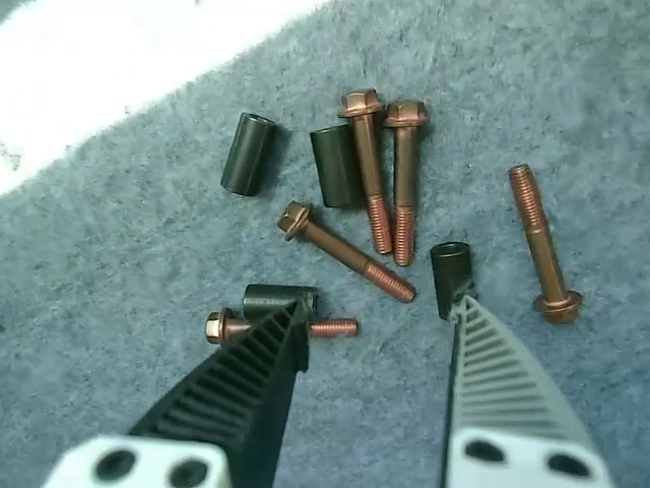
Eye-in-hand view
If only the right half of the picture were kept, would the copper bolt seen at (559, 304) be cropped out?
No
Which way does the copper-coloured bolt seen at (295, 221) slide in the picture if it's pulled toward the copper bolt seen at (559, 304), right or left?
Right
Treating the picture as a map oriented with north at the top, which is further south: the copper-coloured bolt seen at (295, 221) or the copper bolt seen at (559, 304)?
The copper bolt
